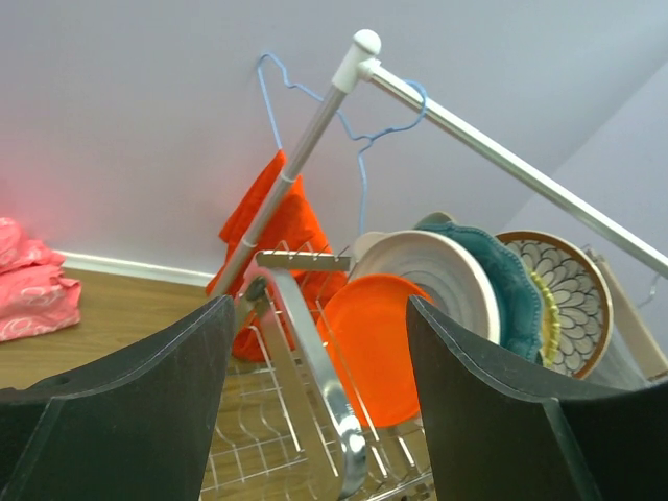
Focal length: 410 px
**The surface at (483,62) and the surface at (132,66): which of them is farther from the lens?**
The surface at (483,62).

**The surface at (348,355) and the surface at (104,482): which of them is farther from the lens?**
The surface at (348,355).

**The surface at (194,201) and the surface at (483,482): which of them is farther from the lens?**
The surface at (194,201).

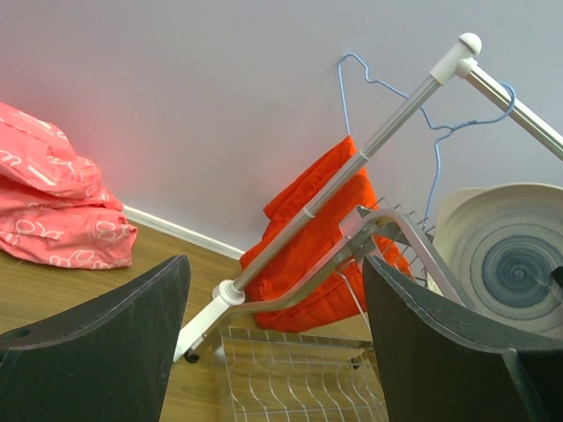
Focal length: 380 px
**The surface at (73,130) and the surface at (77,370): which of them is farther from the lens?**
The surface at (73,130).

**The surface at (146,282) and the surface at (314,144): which of them is farther from the lens?**
The surface at (314,144).

**The surface at (81,400) and the surface at (9,258): which of them is farther from the lens?**
The surface at (9,258).

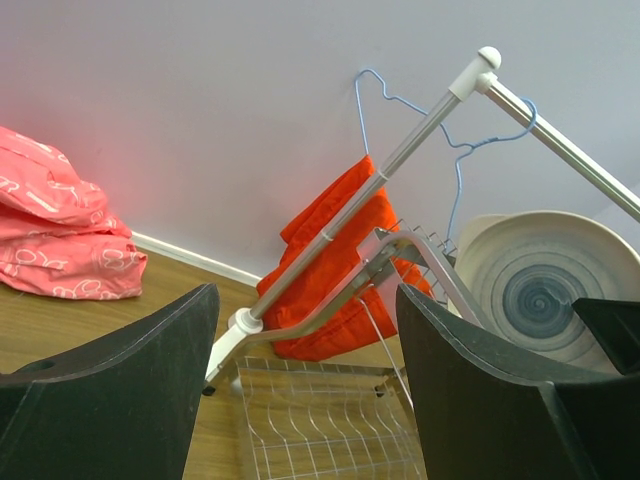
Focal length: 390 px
**The surface at (185,94) and the surface at (35,194): which of them is farther from the lens?**
The surface at (185,94).

**The surface at (541,305) and the surface at (462,286): which of them is farther from the lens?**
The surface at (541,305).

**The surface at (492,381) and the surface at (510,31): which of them is farther from the lens?**
The surface at (510,31).

